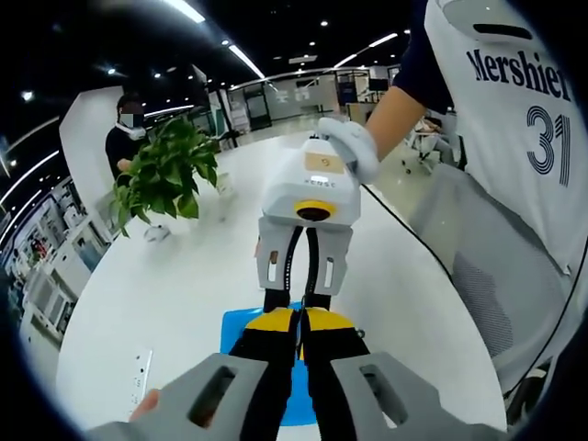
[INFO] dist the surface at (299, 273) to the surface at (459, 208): 34.6 cm
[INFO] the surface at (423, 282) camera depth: 27.5 cm
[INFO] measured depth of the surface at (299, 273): 35.8 cm
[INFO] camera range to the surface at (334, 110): 553.4 cm
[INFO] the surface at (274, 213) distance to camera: 14.3 cm
